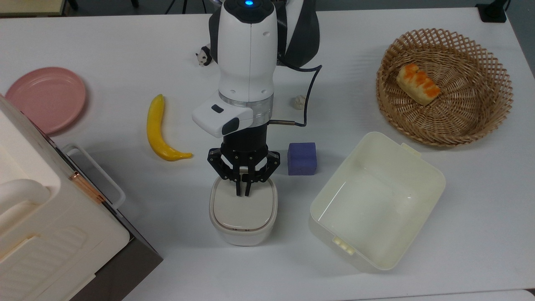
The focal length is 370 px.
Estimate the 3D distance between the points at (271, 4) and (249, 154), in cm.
25.4
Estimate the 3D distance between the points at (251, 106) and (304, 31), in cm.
15.0
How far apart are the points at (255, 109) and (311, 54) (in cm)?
14.4
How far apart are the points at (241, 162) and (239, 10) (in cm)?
27.0
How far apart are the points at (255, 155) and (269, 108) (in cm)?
10.7
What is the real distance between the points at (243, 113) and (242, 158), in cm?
12.6
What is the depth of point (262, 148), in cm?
64.7
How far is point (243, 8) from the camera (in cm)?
49.2
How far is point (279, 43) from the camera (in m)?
0.588
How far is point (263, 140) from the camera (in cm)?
62.4
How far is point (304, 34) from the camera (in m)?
0.586
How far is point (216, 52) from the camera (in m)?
0.574
